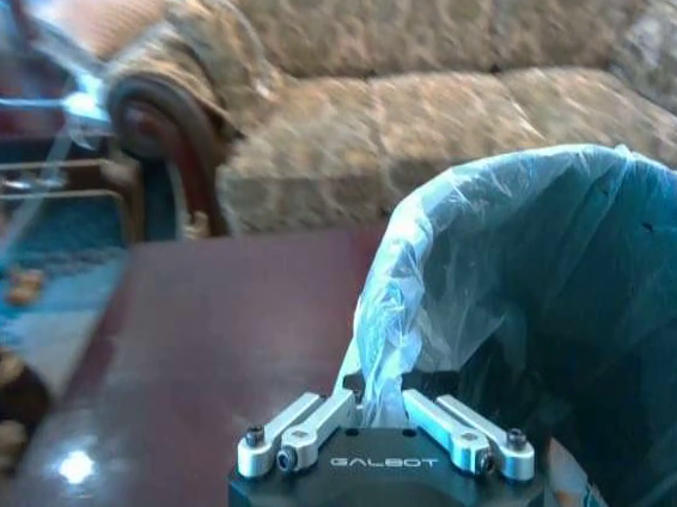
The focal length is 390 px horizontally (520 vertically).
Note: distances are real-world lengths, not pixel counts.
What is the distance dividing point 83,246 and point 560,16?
7.098 feet

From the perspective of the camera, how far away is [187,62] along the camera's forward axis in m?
1.25

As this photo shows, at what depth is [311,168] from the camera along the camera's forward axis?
1230 millimetres

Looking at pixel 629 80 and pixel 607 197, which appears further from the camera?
pixel 629 80

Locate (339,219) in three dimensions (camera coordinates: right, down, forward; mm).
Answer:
(3, -84, 1270)

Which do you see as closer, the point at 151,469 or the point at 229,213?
the point at 151,469

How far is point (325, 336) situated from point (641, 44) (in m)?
1.65

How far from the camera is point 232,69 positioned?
1.30 meters

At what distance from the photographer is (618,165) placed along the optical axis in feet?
0.82

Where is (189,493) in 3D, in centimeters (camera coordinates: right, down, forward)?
(-20.0, 24.1, 52.6)

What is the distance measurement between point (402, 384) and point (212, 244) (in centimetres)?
77.6

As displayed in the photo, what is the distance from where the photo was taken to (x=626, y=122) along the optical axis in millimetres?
1279

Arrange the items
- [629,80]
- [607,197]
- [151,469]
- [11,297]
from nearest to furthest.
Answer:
1. [607,197]
2. [151,469]
3. [11,297]
4. [629,80]

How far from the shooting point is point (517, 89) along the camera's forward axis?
1.51m

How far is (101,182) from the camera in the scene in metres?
1.39

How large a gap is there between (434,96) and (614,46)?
0.85 metres

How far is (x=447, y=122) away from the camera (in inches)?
50.87

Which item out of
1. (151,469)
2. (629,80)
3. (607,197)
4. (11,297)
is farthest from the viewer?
(629,80)

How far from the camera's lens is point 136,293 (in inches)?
31.62

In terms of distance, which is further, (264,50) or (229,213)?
(264,50)

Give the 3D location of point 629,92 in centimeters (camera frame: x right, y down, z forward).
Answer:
(111.0, -46.0, 143.4)

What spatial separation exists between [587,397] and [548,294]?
7.8 centimetres

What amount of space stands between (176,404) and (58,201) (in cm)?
116.6
